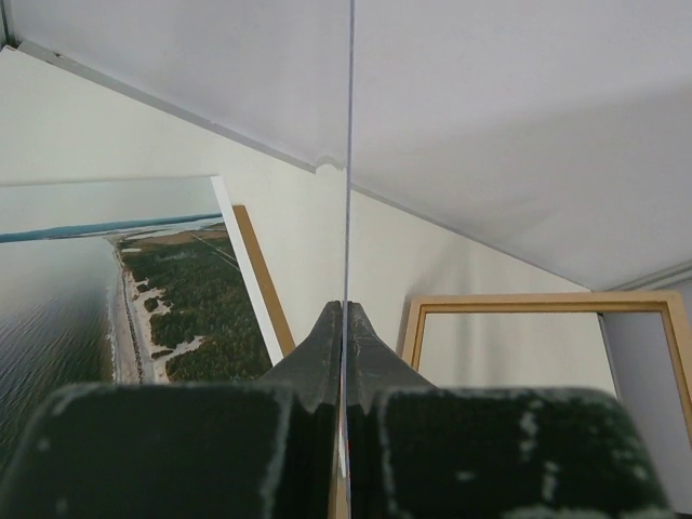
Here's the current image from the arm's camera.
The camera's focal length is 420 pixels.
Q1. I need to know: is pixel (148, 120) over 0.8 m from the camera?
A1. no

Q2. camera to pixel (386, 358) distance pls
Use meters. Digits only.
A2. 0.095

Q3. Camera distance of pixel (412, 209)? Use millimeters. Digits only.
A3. 752

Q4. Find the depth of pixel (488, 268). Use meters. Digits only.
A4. 0.786

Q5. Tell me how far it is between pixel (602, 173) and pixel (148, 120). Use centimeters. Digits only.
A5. 66.3

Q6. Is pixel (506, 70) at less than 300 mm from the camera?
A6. no

